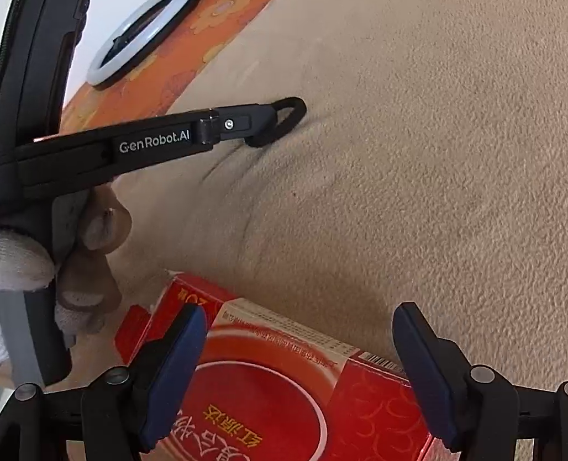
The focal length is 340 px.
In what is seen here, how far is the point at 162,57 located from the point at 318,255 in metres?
0.374

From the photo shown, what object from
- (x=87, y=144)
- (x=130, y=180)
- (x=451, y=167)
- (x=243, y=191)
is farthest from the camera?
(x=130, y=180)

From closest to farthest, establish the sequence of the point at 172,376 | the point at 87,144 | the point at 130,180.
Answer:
the point at 172,376 < the point at 87,144 < the point at 130,180

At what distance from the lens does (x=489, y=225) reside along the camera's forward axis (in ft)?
0.399

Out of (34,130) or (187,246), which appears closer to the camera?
(34,130)

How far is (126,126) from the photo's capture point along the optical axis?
112 mm

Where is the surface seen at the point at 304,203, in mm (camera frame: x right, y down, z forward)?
(10, -13, 169)

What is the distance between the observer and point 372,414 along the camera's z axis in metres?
0.097

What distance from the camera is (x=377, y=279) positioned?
136 millimetres

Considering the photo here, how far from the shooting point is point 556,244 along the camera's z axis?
0.342 ft

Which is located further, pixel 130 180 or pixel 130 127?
pixel 130 180

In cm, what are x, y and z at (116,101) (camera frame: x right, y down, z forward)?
(-22.7, -17.0, 39.5)

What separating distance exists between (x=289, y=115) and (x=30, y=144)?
14.2cm

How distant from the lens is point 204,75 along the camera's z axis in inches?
10.86

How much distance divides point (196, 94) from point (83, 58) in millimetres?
513

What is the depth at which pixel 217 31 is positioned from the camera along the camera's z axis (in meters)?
0.338

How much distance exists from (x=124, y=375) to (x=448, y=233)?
0.418ft

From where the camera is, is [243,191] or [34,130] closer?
[34,130]

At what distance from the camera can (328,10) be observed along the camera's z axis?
23.5 cm

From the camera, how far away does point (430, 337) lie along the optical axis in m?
0.089

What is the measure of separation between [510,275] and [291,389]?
9.4cm

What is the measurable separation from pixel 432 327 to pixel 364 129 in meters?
0.106

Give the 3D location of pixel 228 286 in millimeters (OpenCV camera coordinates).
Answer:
(-28, 29, 169)
